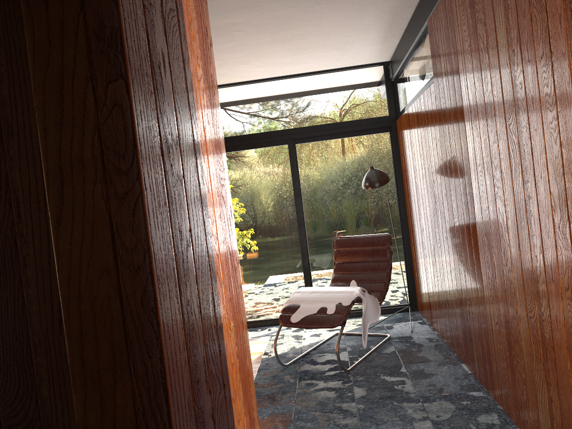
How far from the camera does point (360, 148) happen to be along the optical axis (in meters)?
5.16

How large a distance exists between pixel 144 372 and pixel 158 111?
0.44m

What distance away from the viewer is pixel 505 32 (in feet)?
6.83

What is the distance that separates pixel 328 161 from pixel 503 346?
2.96m

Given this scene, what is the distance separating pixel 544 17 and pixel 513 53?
0.99 ft

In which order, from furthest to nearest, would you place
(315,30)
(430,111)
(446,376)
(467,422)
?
(315,30)
(430,111)
(446,376)
(467,422)

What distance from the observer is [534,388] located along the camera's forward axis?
2234mm

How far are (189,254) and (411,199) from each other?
403 centimetres

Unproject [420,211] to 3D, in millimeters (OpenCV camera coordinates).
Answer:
(1186, -22, 4353)

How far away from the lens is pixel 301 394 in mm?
3278

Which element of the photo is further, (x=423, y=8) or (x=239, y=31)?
(x=239, y=31)

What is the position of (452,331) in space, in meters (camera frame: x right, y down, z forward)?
(1.24, 0.87, 3.69)

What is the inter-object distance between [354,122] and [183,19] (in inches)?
161

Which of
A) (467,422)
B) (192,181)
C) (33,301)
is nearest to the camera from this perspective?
(192,181)

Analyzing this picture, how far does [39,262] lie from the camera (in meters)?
1.38

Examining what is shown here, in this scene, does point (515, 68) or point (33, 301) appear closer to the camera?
point (33, 301)

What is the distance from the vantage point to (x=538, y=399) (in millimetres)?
2197

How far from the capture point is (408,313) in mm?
5044

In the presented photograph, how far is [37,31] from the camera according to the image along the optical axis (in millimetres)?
753

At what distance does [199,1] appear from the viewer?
1.36 m

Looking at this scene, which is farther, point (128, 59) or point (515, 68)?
point (515, 68)

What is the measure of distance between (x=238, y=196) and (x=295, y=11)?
7.33ft

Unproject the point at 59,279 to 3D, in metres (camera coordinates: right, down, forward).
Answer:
(-0.35, 0.10, 0.76)
